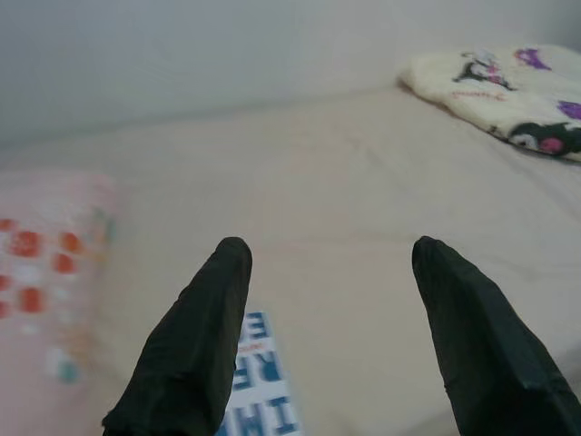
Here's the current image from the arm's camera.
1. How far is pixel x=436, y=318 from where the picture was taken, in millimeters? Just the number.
88
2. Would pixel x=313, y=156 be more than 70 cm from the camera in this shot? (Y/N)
Y
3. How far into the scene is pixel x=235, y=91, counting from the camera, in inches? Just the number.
38.3
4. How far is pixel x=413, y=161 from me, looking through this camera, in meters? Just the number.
0.830
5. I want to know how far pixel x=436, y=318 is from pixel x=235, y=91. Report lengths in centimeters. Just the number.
97.1
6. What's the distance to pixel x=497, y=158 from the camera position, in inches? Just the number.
33.1
